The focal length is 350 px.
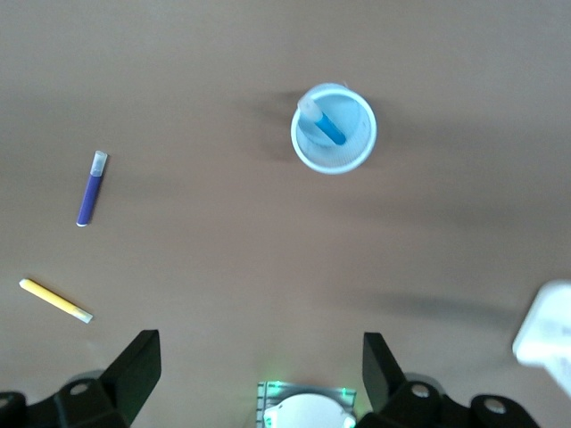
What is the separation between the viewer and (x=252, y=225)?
1.729ft

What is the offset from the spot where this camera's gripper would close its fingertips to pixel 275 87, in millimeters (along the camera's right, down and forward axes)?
(-5, -223, 277)

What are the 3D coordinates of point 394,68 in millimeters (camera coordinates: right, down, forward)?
(132, -181, 423)

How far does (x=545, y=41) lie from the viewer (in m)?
0.401

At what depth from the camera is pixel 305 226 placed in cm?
52.3

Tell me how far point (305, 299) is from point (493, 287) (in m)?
0.304

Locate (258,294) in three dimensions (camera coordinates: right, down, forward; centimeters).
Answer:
(-5.0, 13.4, 58.3)

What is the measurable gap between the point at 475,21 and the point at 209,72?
323 mm

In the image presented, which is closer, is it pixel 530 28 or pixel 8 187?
pixel 530 28

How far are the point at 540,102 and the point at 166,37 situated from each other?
1.554 feet

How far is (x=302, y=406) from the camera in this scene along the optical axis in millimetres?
659

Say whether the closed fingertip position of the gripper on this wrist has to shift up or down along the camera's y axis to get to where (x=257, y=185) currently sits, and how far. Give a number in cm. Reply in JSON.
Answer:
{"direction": "up", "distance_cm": 10.2}

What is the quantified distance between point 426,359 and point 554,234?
30.0cm

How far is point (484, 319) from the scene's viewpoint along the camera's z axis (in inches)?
22.77

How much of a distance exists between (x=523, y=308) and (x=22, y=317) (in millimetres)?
886

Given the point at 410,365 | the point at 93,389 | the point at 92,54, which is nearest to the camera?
the point at 93,389

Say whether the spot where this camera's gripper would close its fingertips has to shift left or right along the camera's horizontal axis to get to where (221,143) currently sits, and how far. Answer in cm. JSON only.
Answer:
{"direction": "left", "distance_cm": 8.0}

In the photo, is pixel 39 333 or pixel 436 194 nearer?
pixel 436 194

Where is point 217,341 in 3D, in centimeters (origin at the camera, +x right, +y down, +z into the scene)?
(-13.0, 23.2, 63.4)

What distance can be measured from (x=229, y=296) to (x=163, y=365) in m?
0.227

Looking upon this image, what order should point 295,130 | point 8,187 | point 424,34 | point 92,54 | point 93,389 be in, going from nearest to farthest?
point 93,389, point 295,130, point 424,34, point 92,54, point 8,187

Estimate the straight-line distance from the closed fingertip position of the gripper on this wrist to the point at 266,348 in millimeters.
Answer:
507

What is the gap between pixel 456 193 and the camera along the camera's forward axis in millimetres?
487

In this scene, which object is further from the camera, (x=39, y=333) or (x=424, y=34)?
(x=39, y=333)

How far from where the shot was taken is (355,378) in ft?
2.153

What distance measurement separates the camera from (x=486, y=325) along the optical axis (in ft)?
1.912

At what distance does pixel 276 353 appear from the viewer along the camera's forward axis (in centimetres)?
63.9
